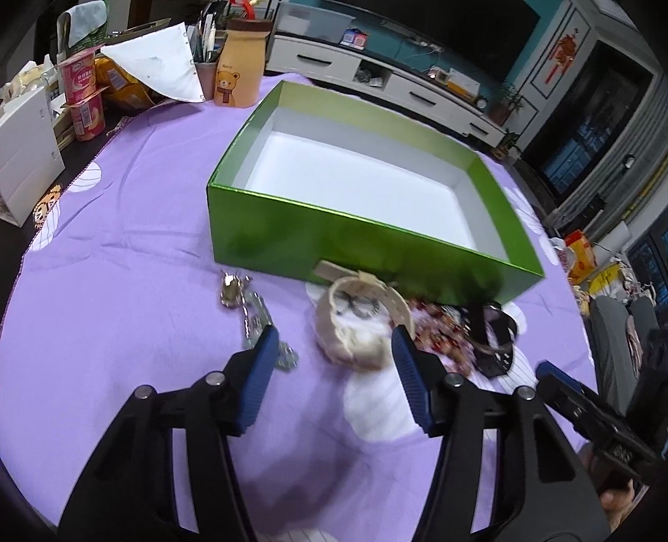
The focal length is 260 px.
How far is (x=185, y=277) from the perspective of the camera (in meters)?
0.158

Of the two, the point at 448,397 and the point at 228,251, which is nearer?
the point at 448,397

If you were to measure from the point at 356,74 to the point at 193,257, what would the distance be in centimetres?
186.7

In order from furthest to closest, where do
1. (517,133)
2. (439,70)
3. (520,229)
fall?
(517,133) → (439,70) → (520,229)

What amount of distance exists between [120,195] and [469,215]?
1.315 feet

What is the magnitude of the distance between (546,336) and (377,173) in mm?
321

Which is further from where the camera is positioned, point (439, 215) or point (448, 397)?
point (439, 215)

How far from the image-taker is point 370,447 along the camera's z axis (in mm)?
135

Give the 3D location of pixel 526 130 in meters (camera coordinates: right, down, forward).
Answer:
(2.059, -1.431, 1.876)

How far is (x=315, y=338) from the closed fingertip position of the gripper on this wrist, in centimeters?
4.1

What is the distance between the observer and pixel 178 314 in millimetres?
144

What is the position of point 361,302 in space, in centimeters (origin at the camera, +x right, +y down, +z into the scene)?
(2.1, 2.9, 19.3)

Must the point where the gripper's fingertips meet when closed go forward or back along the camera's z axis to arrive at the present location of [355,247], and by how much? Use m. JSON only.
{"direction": "forward", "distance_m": 0.021}

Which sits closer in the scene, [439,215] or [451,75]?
[439,215]

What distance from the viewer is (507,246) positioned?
0.232 metres

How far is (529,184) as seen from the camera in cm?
210.4

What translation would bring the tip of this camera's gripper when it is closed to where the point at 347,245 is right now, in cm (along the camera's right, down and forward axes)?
(0.8, -4.6, 2.1)

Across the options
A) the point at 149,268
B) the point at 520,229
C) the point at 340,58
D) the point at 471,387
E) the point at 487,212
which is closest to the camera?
the point at 471,387

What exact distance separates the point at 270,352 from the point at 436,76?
2.316 metres

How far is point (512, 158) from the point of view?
2.191m

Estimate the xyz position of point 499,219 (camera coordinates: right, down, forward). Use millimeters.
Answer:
(191, -52, 247)

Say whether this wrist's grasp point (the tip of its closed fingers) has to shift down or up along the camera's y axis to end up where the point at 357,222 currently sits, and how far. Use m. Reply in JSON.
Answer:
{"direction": "up", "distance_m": 0.057}

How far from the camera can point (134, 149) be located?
202 millimetres

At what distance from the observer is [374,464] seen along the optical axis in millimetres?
128

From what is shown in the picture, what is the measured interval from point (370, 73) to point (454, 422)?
201.5 centimetres

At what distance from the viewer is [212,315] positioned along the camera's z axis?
0.152 metres

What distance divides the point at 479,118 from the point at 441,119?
1.227 ft
